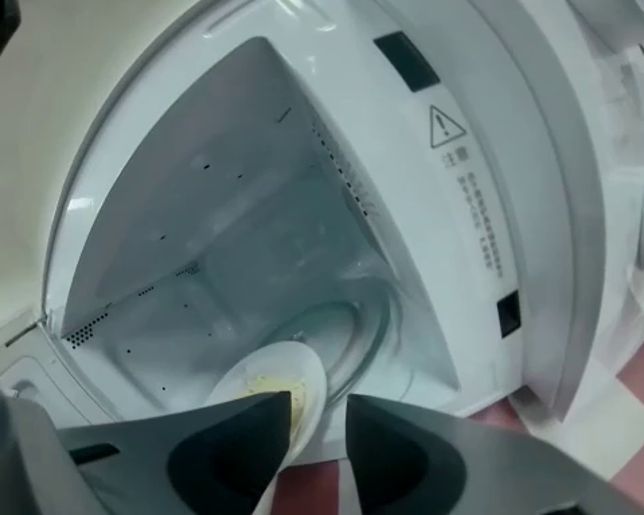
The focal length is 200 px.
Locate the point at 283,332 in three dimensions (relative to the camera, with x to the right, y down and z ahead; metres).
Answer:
(-0.056, 0.107, 0.274)

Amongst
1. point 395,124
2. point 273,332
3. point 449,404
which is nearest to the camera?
point 395,124

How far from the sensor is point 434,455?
0.04m

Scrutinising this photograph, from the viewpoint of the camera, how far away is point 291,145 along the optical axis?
0.632 feet

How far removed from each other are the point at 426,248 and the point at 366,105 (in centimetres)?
4.7

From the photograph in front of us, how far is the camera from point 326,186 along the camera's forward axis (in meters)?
0.30

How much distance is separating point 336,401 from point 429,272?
112 mm

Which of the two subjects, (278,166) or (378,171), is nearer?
(378,171)

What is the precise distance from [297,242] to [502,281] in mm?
285

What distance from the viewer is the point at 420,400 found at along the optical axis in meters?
0.09

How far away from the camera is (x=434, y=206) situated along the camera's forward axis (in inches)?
2.30

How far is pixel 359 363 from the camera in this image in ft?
0.45

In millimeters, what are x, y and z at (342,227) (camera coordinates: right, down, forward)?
(31, -46, 314)

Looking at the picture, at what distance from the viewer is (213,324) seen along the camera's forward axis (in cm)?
31.9

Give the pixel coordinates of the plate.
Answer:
(272, 389)

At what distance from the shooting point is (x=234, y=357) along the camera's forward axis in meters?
0.28

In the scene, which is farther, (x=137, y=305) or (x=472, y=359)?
(x=137, y=305)

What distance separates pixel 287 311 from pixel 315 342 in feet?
0.50
